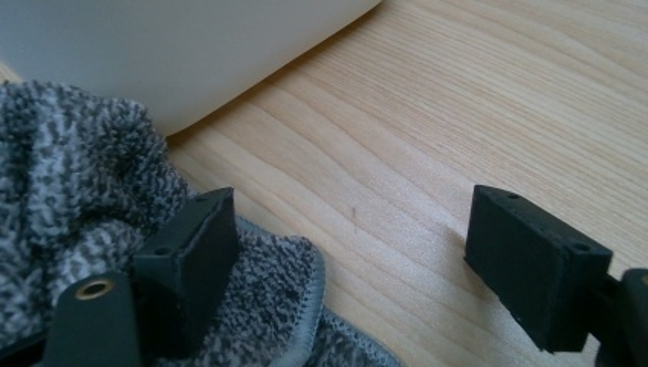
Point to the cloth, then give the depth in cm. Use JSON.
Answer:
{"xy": [83, 190], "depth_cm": 7.7}

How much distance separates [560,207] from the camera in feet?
0.363

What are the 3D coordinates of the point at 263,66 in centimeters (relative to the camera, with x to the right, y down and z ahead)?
(-2.5, -5.0, 14.0)

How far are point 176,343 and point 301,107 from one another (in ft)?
0.337

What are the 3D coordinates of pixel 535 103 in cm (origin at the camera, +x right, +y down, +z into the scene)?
(8.7, -3.3, 13.4)

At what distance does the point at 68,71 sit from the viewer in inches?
3.46

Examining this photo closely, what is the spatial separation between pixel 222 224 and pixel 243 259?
0.015 meters

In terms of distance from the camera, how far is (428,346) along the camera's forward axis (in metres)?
0.093

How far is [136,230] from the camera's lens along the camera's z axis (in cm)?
8.6

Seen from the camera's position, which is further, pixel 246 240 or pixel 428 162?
pixel 428 162

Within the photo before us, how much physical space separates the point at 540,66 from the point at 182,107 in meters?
0.151

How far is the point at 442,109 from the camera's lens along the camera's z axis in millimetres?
136

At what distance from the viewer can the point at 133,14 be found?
0.327ft

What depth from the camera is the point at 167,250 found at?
6.2 centimetres

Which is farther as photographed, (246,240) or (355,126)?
(355,126)

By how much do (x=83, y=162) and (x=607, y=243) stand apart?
0.493 ft

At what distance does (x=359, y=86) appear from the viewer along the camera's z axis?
0.146 m

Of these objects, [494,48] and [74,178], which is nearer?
[74,178]
